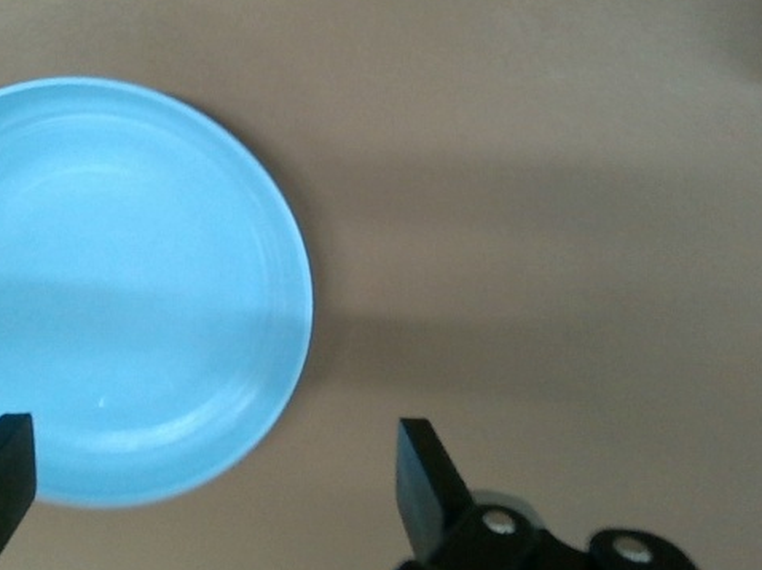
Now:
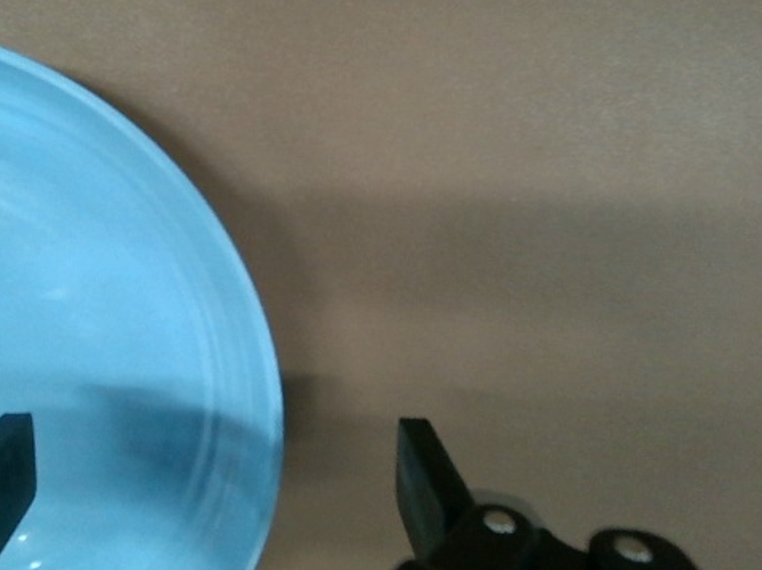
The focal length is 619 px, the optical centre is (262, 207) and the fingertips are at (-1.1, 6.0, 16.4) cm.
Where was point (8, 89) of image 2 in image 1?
[137, 108]
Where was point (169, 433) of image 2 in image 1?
[243, 326]
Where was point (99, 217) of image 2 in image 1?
[198, 183]
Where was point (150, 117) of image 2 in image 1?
[227, 119]
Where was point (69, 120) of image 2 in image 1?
[176, 124]
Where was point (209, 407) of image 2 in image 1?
[267, 308]
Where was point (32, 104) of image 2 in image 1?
[157, 117]
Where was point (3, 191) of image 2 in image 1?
[139, 169]
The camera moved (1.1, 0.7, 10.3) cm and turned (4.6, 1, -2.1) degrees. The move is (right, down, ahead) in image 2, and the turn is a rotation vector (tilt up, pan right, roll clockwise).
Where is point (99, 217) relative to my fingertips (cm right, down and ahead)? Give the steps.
Same point in image 1: (198, 183)
Lens distortion: small
Corrected for the turn = (198, 183) rotated by (-4.6, -1, 2.1) degrees = (187, 230)
Parallax in x = 187 - 99 = 88 px
Pixels from centre = 187 - 262 = -75 px
Depth = (focal length · move right - pixels from centre · move ahead) / parallax = (619 · 1.1 - (-75) · 10.3) / 88 = (680.9 - (-772.5)) / 88 = 1453.4 / 88 = 16.5 cm
Right of the camera = (x - centre x) · depth / focal length = (99 - 262) · 16.5 / 619 = -4.3 cm
Down from the camera = (y - centre y) · depth / focal length = (217 - 207) · 16.5 / 619 = 0.3 cm
From the fingertips = (right, down, depth) - fingertips = (-4.3, 0.3, 16.5) - (-1.1, 6.0, 16.4) = (-3.2, -5.7, 0.1) cm
Is that point where the fingertips would close? no
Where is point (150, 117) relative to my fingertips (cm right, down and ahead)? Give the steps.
Same point in image 1: (227, 119)
Lens distortion: small
Corrected for the turn = (227, 119) rotated by (-4.6, -1, 2.1) degrees = (219, 168)
Parallax in x = 219 - 150 = 69 px
Pixels from centre = 219 - 262 = -43 px
Depth = (focal length · move right - pixels from centre · move ahead) / parallax = (619 · 1.1 - (-43) · 10.3) / 69 = (680.9 - (-442.9)) / 69 = 1123.8 / 69 = 16.3 cm
Right of the camera = (x - centre x) · depth / focal length = (150 - 262) · 16.3 / 619 = -2.9 cm
Down from the camera = (y - centre y) · depth / focal length = (117 - 207) · 16.3 / 619 = -2.4 cm
From the fingertips = (right, down, depth) - fingertips = (-2.9, -2.4, 16.3) - (-1.1, 6.0, 16.4) = (-1.8, -8.4, -0.1) cm
Is that point where the fingertips would close? no
